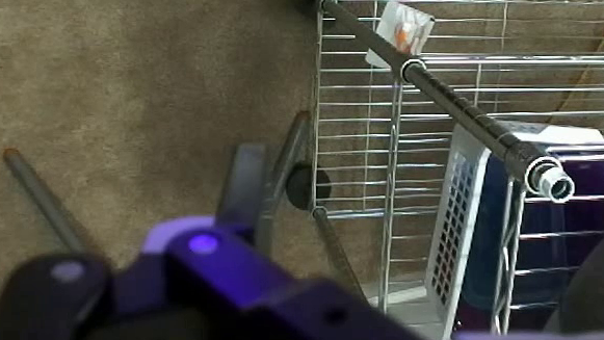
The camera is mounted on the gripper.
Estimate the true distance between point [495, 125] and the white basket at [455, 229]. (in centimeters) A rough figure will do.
Just about 20 cm.
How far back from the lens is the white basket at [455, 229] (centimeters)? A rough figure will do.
Its depth is about 81 cm.
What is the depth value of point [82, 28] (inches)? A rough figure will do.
About 56 in.
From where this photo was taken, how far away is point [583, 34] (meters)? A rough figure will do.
Maybe 1.64 m.
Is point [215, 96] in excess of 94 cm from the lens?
Yes
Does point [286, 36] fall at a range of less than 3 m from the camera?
Yes
